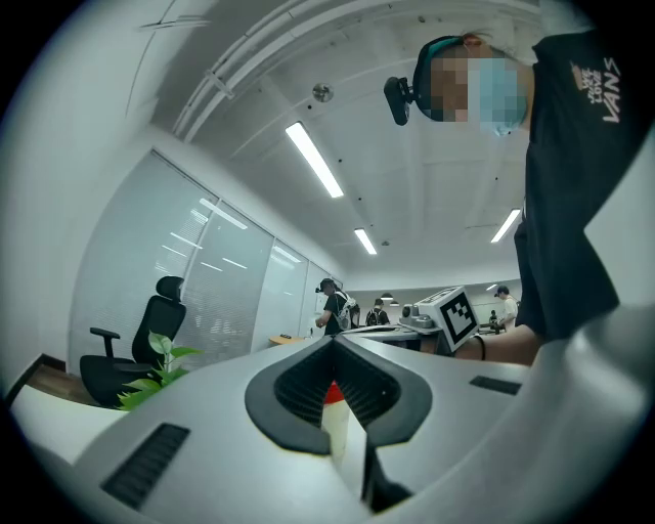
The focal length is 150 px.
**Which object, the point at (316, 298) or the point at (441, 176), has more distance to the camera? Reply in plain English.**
Between the point at (316, 298) and the point at (441, 176), the object deeper in the scene is the point at (316, 298).

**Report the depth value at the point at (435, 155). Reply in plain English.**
The camera depth at the point at (435, 155) is 2.10 meters.

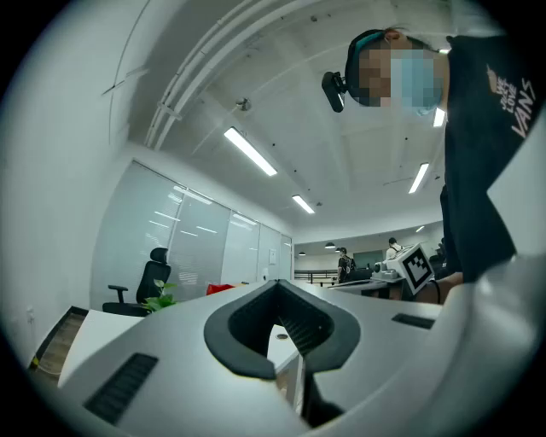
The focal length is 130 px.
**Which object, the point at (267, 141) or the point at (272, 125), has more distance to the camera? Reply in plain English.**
Between the point at (267, 141) and the point at (272, 125), the object deeper in the scene is the point at (267, 141).

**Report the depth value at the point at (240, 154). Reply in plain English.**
The camera depth at the point at (240, 154) is 2.94 meters.

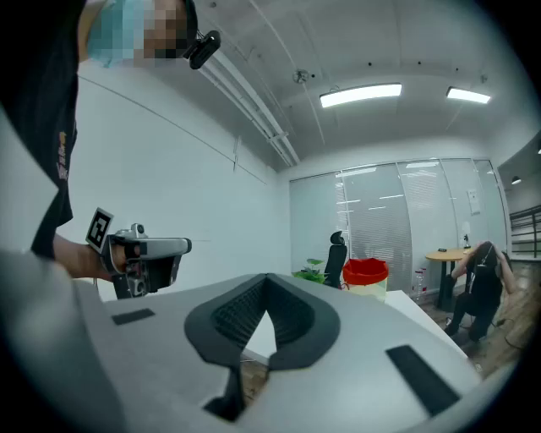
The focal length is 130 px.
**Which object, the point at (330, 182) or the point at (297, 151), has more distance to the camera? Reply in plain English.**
Between the point at (330, 182) and the point at (297, 151), the object deeper in the scene is the point at (297, 151).

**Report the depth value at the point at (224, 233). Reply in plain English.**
The camera depth at the point at (224, 233) is 1.45 meters.

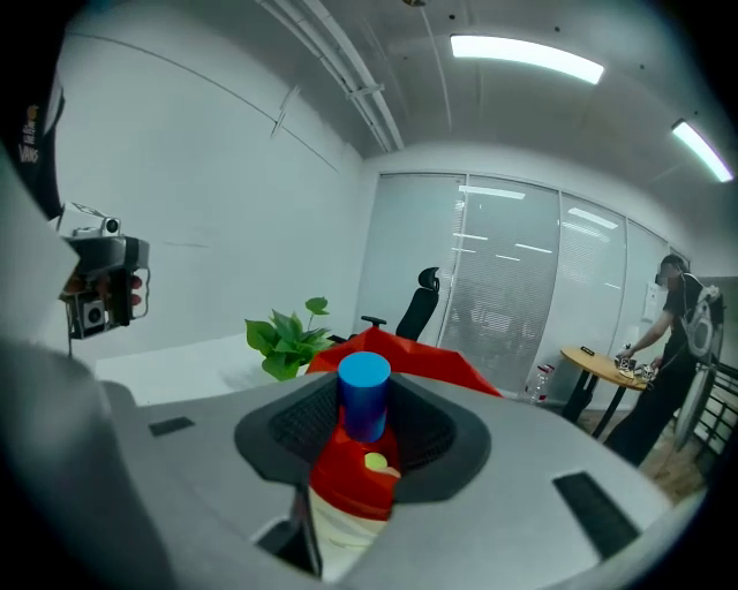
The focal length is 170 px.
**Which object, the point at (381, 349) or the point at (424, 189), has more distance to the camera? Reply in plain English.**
Between the point at (381, 349) and the point at (424, 189), the object deeper in the scene is the point at (424, 189).

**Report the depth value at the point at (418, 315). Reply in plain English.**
The camera depth at the point at (418, 315) is 1.27 meters.

